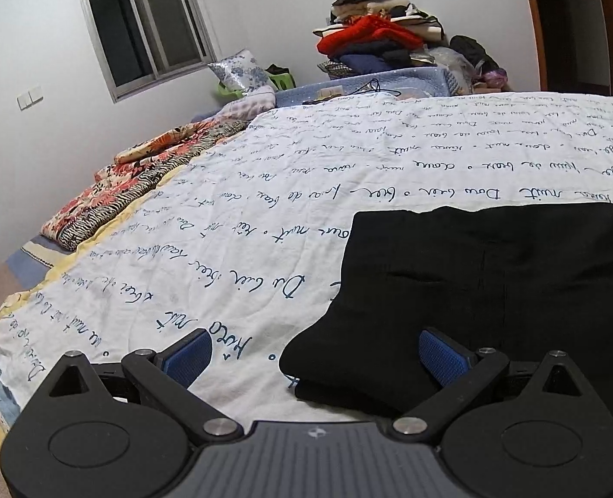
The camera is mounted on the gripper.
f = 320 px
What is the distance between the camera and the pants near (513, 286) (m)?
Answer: That's 0.163 m.
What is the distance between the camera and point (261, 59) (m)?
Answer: That's 2.724 m.
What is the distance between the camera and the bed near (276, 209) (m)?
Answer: That's 0.354 m.
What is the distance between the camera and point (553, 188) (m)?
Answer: That's 0.241 m.
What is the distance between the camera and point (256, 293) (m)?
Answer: That's 0.245 m.
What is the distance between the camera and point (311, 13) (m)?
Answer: That's 2.289 m.
